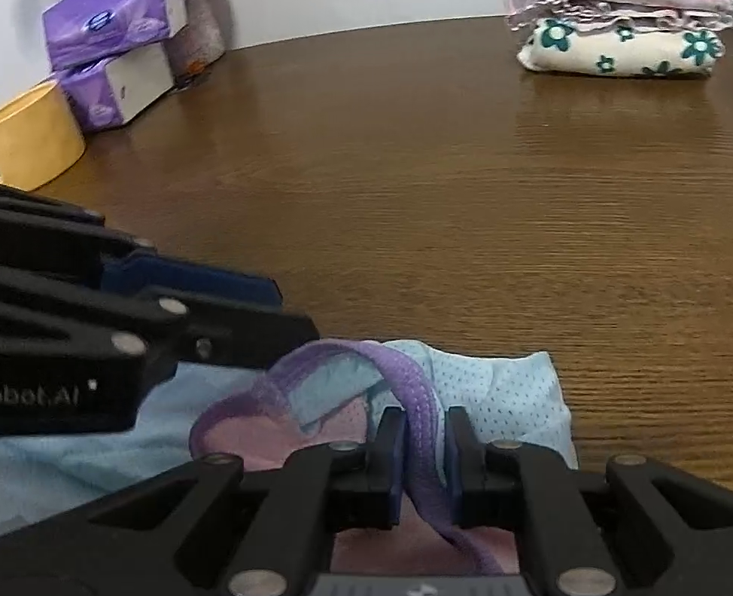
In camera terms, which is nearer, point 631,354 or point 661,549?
point 661,549

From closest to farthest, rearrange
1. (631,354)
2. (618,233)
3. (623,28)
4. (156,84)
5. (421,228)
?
(631,354) → (618,233) → (421,228) → (623,28) → (156,84)

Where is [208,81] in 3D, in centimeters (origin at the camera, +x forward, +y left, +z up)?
(57.3, 18.0, 23.6)

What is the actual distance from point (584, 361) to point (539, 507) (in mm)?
131

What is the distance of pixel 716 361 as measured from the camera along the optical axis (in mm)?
177

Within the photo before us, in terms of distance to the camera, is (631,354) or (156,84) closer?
(631,354)

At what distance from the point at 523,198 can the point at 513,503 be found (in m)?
0.216

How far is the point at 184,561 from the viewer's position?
6.5cm

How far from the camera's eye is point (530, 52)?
39.5cm

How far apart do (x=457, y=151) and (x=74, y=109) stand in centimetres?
41.9

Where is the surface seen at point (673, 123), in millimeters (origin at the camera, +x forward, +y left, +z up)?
(309, -195, 112)

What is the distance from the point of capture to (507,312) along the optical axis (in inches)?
8.70

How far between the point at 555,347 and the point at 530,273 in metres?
0.045

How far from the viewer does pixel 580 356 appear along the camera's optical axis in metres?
0.196

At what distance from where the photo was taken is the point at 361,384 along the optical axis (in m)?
0.150

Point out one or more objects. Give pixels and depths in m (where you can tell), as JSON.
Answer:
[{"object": "brown table", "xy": [651, 242], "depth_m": 0.233}, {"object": "purple trim band", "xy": [418, 445]}, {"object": "yellow mug", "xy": [26, 144], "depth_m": 0.440}, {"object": "light blue garment", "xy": [493, 392]}]

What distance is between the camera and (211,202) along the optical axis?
350 mm

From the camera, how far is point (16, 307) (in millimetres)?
95
